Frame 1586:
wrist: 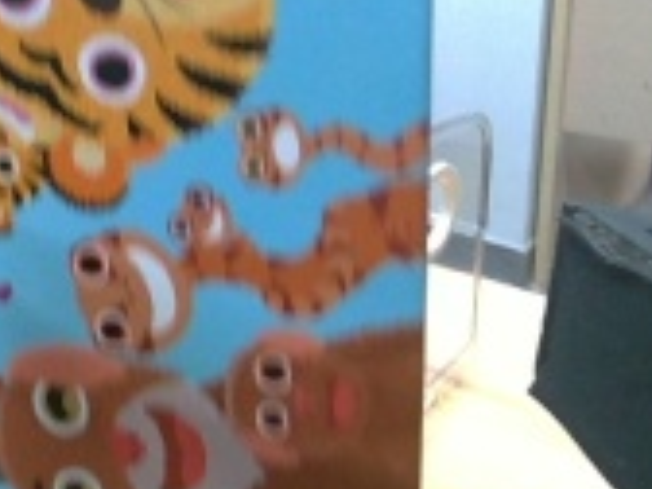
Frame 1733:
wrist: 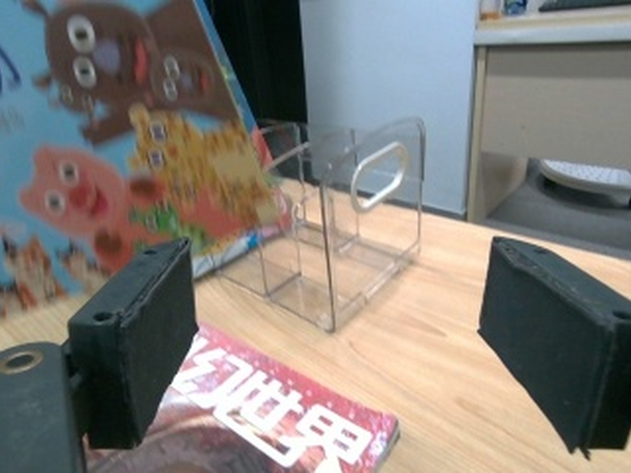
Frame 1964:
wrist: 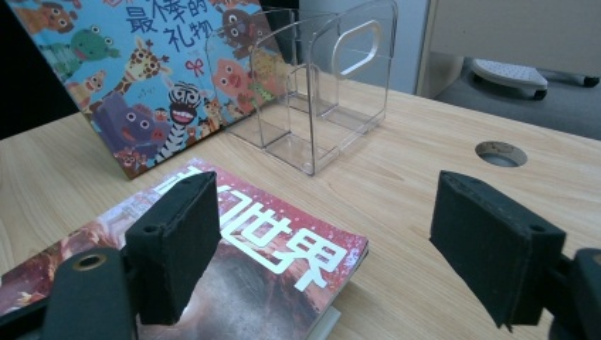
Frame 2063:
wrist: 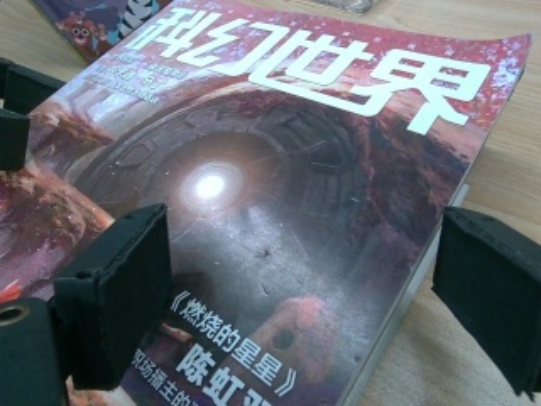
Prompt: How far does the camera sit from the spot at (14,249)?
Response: Roughly 12.2 cm.

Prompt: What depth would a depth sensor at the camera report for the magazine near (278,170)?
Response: Roughly 11.7 cm.

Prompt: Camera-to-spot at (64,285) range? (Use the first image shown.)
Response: Roughly 10.8 cm.

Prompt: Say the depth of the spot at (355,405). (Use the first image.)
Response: Roughly 12.6 cm.

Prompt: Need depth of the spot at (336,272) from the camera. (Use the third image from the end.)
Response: Roughly 32.6 cm.

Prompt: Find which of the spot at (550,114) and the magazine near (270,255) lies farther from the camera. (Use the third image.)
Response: The spot at (550,114).

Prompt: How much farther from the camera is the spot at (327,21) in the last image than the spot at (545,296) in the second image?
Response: 8.5 cm.

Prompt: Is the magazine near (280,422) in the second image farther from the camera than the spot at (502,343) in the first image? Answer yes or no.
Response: No.

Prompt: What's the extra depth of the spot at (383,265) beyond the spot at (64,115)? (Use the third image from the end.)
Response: Roughly 19.1 cm.

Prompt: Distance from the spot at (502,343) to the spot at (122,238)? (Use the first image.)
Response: Roughly 39.5 cm.

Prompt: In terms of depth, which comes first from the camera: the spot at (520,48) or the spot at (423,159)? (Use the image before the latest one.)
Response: The spot at (423,159).

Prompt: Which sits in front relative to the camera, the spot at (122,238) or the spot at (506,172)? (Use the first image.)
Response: The spot at (122,238).

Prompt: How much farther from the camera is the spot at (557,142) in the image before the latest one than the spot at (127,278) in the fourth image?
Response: 27.6 cm.

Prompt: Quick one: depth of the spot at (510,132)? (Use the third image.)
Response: Roughly 36.5 cm.

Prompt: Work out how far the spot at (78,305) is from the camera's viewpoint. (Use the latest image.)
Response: Roughly 5.9 cm.

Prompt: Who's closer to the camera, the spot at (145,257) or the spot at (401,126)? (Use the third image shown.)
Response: The spot at (145,257).

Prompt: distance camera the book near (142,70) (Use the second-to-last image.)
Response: Roughly 34.3 cm.

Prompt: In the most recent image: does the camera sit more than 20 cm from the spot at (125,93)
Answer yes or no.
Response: No.

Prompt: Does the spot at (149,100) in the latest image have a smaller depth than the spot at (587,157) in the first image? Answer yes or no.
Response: Yes.

